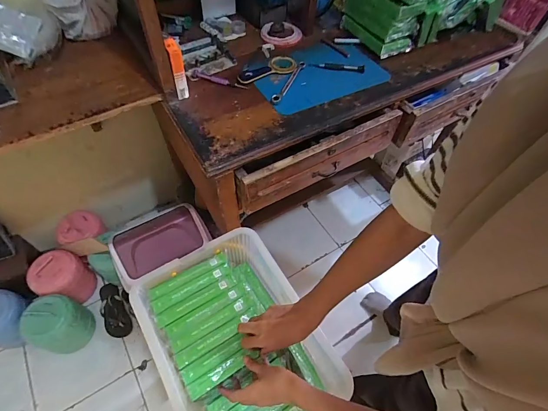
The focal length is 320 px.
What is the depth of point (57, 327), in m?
0.953
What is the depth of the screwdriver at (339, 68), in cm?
74.5
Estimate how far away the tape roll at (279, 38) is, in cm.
82.0
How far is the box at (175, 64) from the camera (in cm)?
63.0
